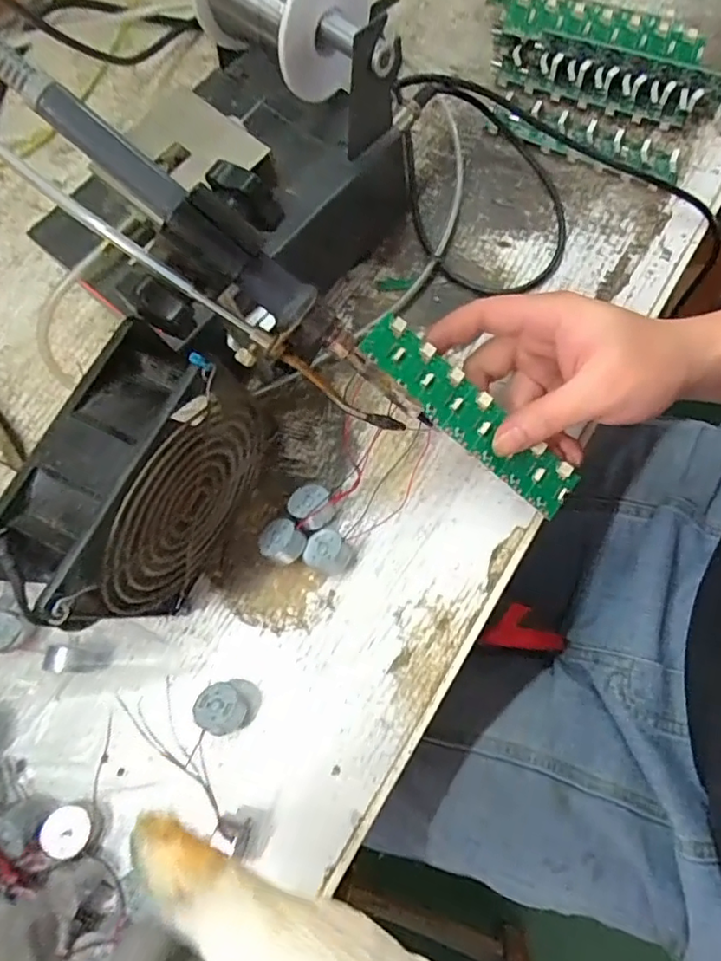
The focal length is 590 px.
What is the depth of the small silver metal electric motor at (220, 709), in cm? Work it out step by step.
Opposite edges: (192, 708), (249, 708)
Actual size ~ 3.0 cm
Size in the image = 249 - 192 = 57 px
Distance from the camera = focal length * actual size / size in the image = 590 * 3.0 / 57 = 31.1 cm
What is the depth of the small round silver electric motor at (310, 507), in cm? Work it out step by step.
Opposite edges: (295, 490), (329, 523)
Actual size ~ 2.7 cm
Size in the image = sqrt((329 - 295)**2 + (523 - 490)**2) = 47 px
Distance from the camera = focal length * actual size / size in the image = 590 * 2.7 / 47 = 33.9 cm
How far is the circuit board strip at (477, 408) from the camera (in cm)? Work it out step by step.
Opposite edges: (368, 331), (564, 502)
Actual size ~ 13.8 cm
Size in the image = sqrt((564 - 368)**2 + (502 - 331)**2) = 260 px
Distance from the camera = focal length * actual size / size in the image = 590 * 13.8 / 260 = 31.3 cm
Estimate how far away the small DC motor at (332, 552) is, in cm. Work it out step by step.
Opposite edges: (302, 553), (355, 552)
Actual size ~ 3.0 cm
Size in the image = sqrt((355 - 302)**2 + (553 - 552)**2) = 53 px
Distance from the camera = focal length * actual size / size in the image = 590 * 3.0 / 53 = 33.4 cm
